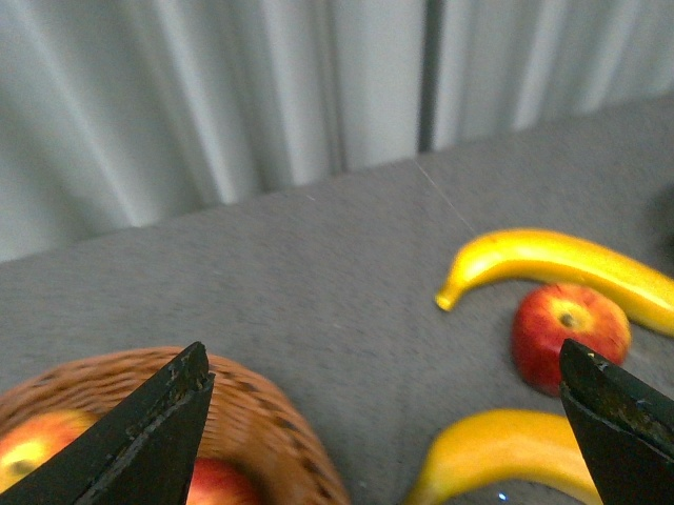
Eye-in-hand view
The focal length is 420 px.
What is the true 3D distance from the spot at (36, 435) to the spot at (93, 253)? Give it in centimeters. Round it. 27cm
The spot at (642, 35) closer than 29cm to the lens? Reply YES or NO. NO
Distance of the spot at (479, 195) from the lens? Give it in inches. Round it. 18in
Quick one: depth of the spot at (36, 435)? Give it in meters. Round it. 0.20m
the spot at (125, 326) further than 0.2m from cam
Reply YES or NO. YES
